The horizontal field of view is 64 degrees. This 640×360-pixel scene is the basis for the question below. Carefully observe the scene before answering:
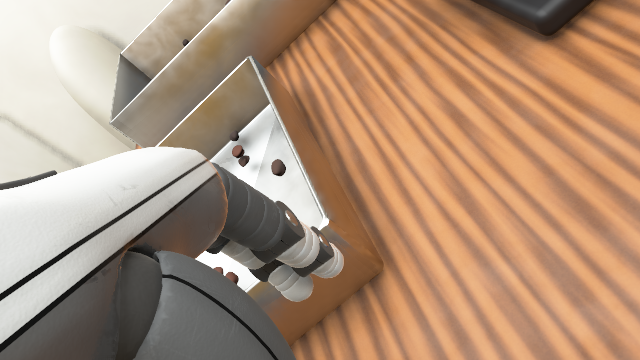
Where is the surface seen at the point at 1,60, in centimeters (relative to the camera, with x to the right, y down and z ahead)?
(-126.6, -47.5, 202.8)

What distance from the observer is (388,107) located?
628 mm

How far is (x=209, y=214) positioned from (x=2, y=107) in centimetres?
241.0

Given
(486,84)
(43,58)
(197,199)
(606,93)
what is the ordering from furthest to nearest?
(43,58) → (486,84) → (606,93) → (197,199)

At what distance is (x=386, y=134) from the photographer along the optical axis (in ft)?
1.968

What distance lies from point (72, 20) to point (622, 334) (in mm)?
2185

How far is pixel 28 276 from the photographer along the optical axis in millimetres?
64

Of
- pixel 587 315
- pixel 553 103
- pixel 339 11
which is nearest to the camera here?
pixel 587 315

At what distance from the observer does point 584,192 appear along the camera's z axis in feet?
1.306

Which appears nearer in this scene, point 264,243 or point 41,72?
point 264,243

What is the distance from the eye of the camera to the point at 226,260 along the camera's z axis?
25.66 inches

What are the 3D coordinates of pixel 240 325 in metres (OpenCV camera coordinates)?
(-0.013, 0.024, 0.086)

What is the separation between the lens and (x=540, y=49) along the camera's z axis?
0.516m

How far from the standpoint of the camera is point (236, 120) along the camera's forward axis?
2.705 feet

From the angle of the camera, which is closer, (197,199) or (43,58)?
(197,199)

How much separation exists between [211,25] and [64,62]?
1.177 m

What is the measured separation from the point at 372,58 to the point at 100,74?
1.452 meters

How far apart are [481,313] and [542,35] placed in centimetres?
29.5

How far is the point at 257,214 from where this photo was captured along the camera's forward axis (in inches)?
6.09

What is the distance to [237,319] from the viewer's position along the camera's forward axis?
0.086 m

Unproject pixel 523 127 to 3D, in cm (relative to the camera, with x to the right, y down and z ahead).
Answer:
(18.9, -4.9, 47.4)

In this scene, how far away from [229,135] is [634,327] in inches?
25.22
